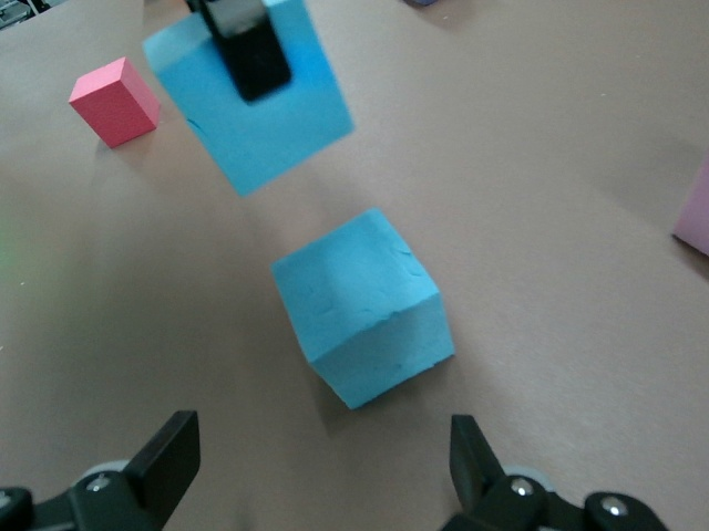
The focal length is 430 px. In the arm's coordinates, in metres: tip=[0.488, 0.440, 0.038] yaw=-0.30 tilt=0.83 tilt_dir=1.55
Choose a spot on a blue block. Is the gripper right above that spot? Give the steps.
Blue block: at (362, 301)
Spot straight below the gripper: (365, 456)
Gap right in the image ≈ 0.017 m
Gap up in the image ≈ 0.046 m
Image right, in the arm's axes = (cos(yaw), sin(yaw)) = (cos(-0.30), sin(-0.30)) = (0.955, -0.296)
Image up, in the arm's axes = (-sin(yaw), cos(yaw)) = (0.296, 0.955)
Move = gap right · image right + gap up · image up = 0.017 · (0.955, -0.296) + 0.046 · (0.296, 0.955) = (0.030, 0.039) m
New position = tip + move = (0.488, 0.440) + (0.030, 0.039) = (0.518, 0.479) m
Distance to move = √(0.030² + 0.039²) = 0.049 m
Lined up (within 0.02 m)? 0.049 ≥ 0.02, so no
